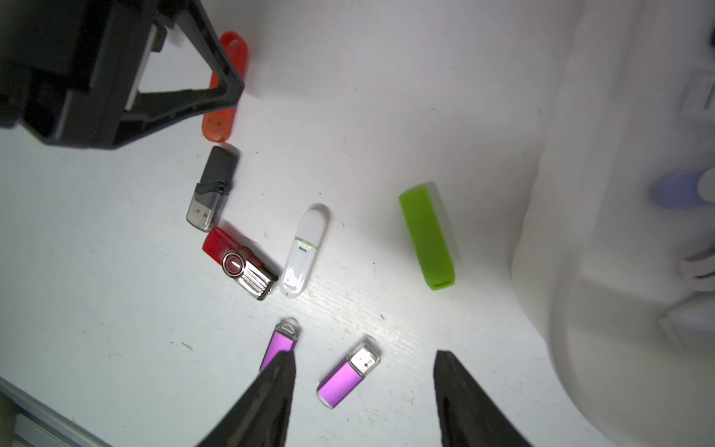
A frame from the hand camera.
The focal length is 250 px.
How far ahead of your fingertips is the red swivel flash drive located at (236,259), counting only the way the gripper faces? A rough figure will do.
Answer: 3 in
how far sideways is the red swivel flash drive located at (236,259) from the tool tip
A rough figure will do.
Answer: left 3 in
